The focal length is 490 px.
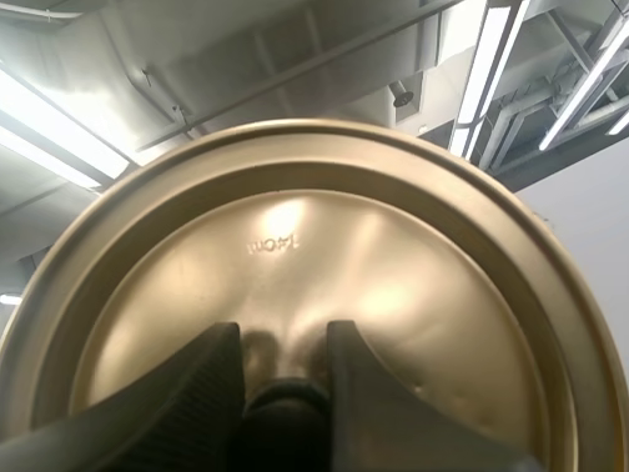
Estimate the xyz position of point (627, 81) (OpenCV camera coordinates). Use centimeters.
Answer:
(244.5, -120.8, 362.2)

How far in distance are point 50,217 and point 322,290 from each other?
2625 mm

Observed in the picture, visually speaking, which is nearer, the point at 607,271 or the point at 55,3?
the point at 607,271

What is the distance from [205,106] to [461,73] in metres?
1.64

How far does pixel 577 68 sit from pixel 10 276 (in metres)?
3.90

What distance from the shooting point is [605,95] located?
372.1 cm

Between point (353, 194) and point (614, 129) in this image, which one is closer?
point (353, 194)

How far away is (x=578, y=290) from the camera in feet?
0.41

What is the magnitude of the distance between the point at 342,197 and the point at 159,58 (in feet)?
6.17

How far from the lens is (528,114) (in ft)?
11.97

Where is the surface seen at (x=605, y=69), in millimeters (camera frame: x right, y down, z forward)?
(1869, -1071, 2979)

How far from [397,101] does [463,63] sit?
45.7 centimetres

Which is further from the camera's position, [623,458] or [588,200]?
[588,200]

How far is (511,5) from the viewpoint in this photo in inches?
78.25

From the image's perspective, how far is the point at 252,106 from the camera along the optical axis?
225.5 cm

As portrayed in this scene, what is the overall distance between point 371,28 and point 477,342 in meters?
2.10

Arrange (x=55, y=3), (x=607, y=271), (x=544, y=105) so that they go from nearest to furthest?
(x=607, y=271) < (x=55, y=3) < (x=544, y=105)

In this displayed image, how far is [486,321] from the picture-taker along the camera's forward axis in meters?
0.14

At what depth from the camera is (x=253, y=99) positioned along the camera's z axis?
2.21 metres

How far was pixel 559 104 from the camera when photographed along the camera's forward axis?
3509 millimetres

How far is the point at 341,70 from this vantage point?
2.22 m

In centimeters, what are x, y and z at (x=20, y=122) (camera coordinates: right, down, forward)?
(-90.2, -34.8, 153.2)

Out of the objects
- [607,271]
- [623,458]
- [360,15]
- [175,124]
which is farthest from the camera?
[175,124]
